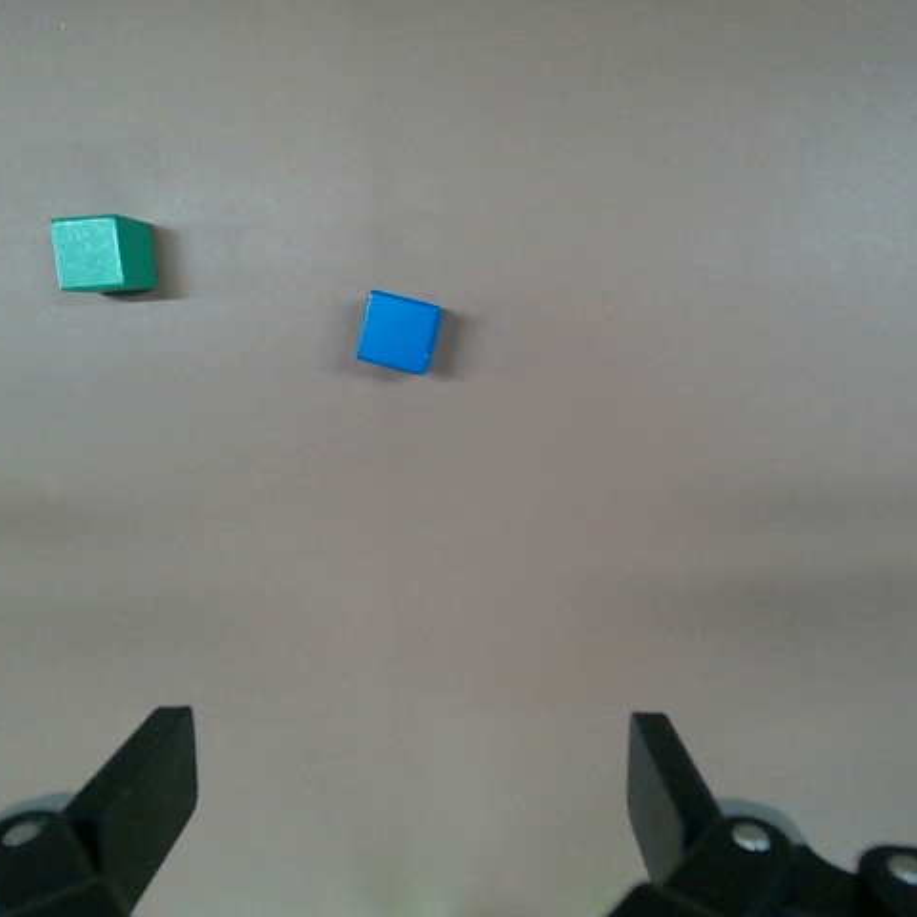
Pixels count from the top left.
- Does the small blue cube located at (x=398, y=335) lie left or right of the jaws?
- left
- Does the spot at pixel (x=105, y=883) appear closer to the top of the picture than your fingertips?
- no
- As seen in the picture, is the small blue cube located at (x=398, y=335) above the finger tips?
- yes
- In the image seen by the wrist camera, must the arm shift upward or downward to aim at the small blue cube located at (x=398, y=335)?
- up
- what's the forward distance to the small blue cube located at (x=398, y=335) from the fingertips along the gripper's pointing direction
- approx. 0.361 meters
